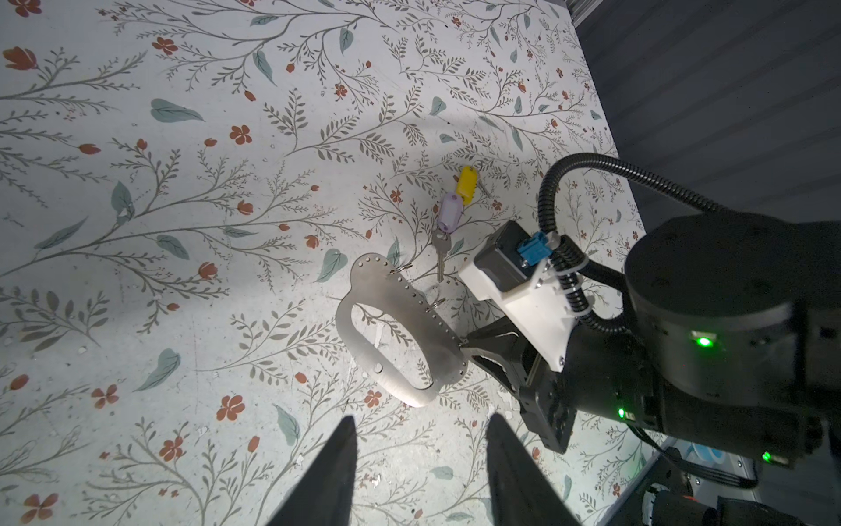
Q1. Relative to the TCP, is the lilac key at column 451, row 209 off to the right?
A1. Yep

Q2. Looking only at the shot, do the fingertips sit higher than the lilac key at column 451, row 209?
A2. Nope.

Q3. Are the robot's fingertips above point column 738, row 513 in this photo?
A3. Yep.

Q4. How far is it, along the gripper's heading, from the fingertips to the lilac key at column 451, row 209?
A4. The approach depth from the fingertips to the lilac key at column 451, row 209 is about 0.256 m.

